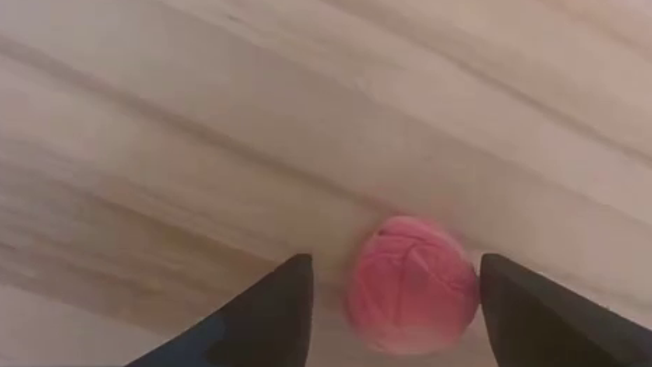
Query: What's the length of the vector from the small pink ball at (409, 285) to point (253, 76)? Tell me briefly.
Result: Somewhere around 0.062 m.
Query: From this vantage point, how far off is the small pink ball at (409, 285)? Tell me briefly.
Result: Close to 0.108 m.
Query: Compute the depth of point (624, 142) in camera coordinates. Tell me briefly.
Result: Depth: 0.120 m.
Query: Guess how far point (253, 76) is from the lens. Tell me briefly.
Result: 0.109 m or so.
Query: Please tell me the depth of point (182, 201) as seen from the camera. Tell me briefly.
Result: 0.113 m, roughly.
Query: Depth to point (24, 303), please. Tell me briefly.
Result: Approximately 0.114 m.
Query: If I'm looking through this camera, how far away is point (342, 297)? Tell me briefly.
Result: 0.120 m or so.
